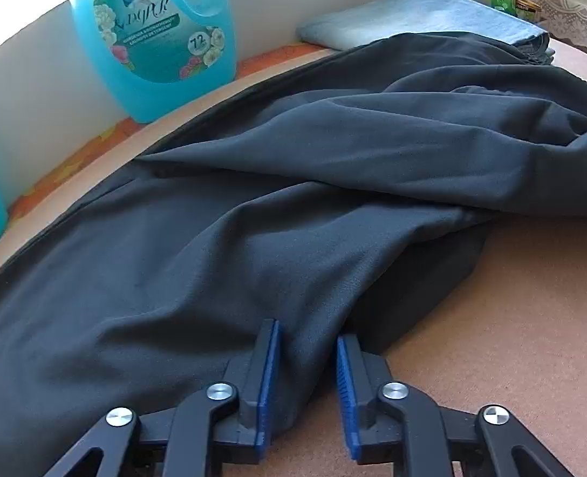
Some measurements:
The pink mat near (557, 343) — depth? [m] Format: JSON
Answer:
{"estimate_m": 0.11}
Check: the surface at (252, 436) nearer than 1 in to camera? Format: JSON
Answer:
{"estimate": false}
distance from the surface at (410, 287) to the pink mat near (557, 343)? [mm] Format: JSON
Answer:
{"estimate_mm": 76}
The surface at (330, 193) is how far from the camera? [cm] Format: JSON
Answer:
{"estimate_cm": 16}
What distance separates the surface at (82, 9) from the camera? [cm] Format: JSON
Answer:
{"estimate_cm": 22}
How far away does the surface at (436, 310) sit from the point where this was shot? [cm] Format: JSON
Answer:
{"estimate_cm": 14}
